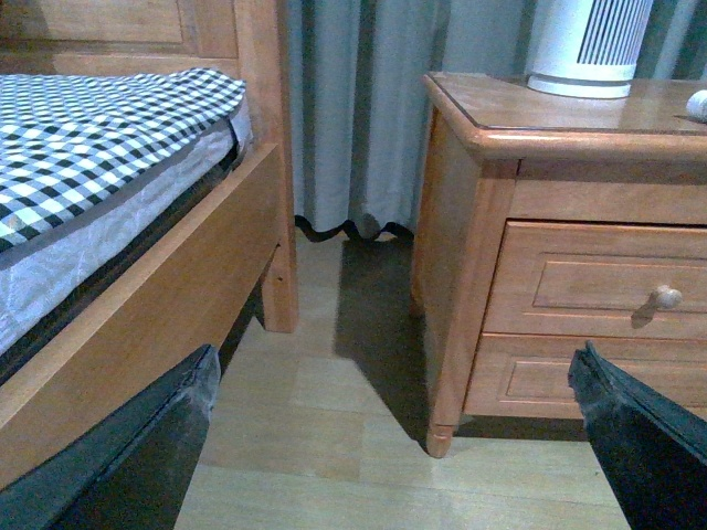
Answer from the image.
Operator: Can you see if the checked cover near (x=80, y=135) is left of the fingertips?
(A) No (B) Yes
Robot: (B) Yes
Operator: if the hand moves 10 cm straight ahead, does it still fall short of the checked cover
(A) Yes (B) No
Robot: (A) Yes
